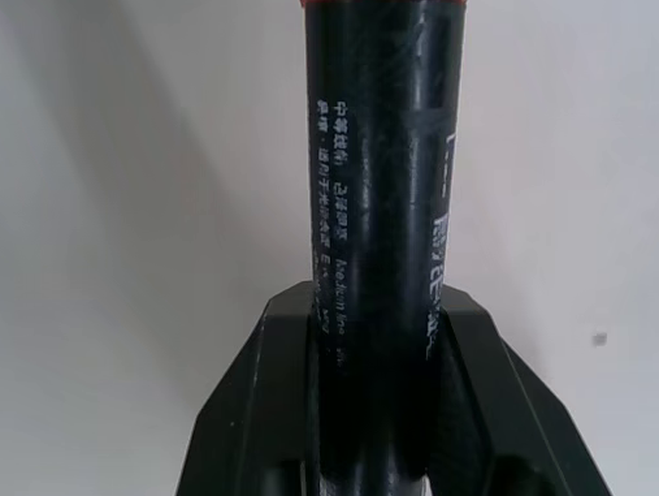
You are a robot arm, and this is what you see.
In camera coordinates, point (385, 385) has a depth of 6.9 cm.
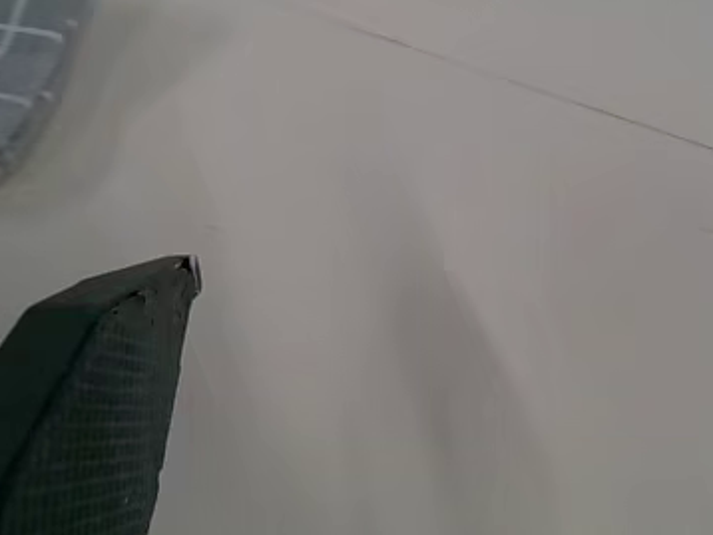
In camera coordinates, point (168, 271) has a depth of 9.8 cm.
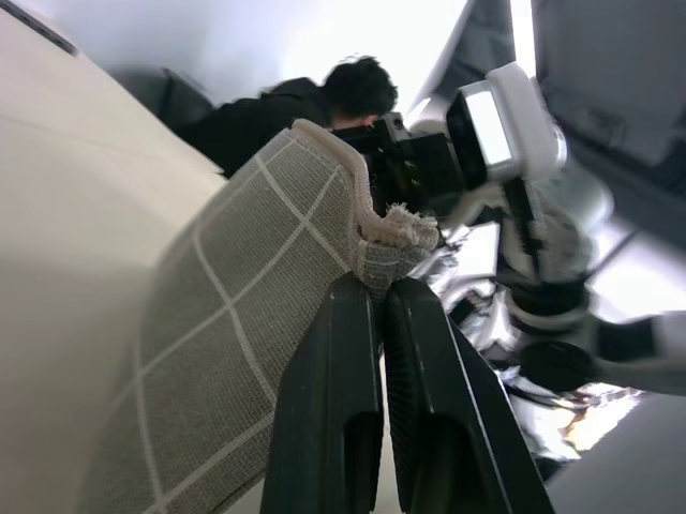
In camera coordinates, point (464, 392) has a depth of 6.1 cm.
